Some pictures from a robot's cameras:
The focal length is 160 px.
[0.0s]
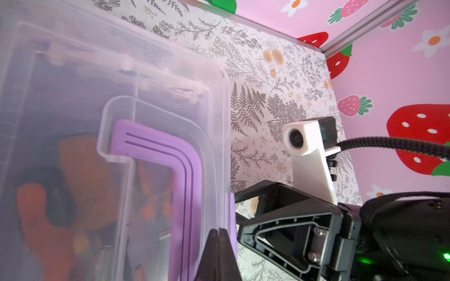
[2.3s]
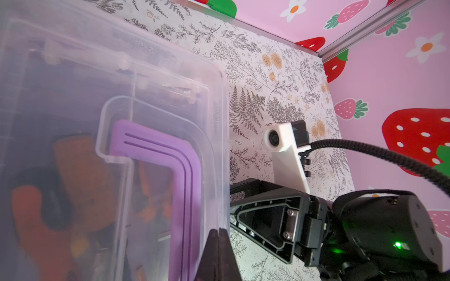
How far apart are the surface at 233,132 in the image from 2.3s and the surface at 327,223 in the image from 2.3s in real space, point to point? 181 millimetres
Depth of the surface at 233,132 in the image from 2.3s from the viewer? 285 millimetres
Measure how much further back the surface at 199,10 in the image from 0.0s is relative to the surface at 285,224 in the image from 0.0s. 158 millimetres
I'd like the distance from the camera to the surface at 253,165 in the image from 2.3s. 296 millimetres
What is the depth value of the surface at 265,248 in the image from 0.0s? 133 millimetres
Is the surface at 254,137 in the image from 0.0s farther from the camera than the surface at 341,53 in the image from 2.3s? no
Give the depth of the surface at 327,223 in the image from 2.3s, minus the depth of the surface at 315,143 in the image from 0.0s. 40 millimetres
